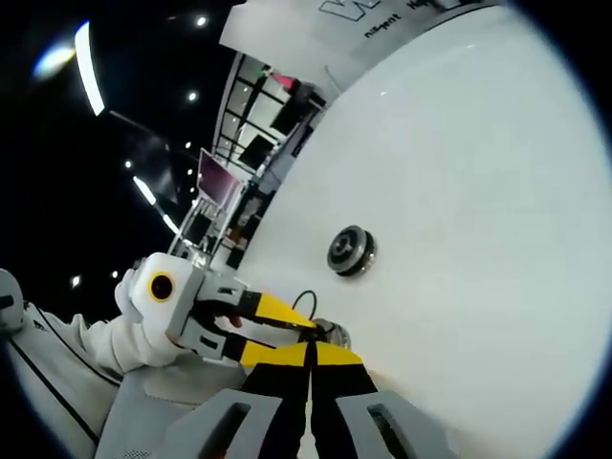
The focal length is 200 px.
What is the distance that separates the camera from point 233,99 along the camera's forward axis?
117.78 inches

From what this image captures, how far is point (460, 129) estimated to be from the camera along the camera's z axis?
124 millimetres

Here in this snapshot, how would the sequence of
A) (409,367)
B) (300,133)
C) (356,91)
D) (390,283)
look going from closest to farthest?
(409,367), (390,283), (356,91), (300,133)

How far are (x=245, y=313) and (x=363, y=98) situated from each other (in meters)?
0.612

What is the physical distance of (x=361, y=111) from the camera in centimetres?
39.9

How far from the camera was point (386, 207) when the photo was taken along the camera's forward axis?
173 mm

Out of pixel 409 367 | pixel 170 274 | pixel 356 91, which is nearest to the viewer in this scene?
pixel 409 367

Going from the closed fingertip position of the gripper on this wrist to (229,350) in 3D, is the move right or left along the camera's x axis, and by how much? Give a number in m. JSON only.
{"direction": "left", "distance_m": 0.066}

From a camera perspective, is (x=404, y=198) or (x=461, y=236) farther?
(x=404, y=198)

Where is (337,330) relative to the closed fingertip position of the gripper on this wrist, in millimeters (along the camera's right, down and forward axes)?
(16, -2, 3)

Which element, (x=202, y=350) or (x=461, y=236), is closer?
(x=461, y=236)

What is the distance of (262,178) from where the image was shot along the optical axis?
2.444 meters

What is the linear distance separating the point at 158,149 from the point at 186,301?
0.643 m

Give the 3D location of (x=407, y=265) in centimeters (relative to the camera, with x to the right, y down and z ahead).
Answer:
(6.7, 1.5, 12.4)

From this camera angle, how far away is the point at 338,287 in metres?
0.174

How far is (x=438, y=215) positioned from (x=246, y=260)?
1.743 feet

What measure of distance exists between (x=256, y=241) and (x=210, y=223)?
3289 mm

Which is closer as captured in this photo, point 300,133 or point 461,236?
point 461,236

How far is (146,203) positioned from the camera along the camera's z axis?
2.984m

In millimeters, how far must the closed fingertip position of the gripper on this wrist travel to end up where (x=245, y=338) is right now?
55

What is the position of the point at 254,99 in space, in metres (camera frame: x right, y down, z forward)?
(-0.983, -2.625, 2.931)

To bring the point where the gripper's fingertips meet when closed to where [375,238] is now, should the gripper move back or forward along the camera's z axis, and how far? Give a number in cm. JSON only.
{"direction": "forward", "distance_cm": 4.1}

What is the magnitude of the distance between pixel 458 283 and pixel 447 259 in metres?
0.018

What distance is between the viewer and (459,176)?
11.3 centimetres

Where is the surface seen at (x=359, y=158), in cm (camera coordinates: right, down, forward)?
(7.5, -12.6, 27.5)

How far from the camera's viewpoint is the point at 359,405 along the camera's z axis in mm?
47

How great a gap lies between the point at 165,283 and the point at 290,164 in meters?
2.228
